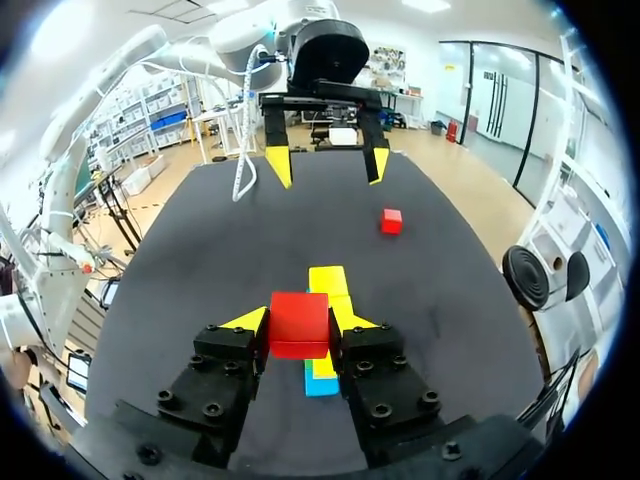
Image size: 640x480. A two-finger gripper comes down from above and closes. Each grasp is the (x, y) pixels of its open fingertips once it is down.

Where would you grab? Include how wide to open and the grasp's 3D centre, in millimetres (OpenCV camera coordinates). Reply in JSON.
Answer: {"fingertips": [[374, 223], [405, 227]], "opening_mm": 54, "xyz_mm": [142, -12, 336]}

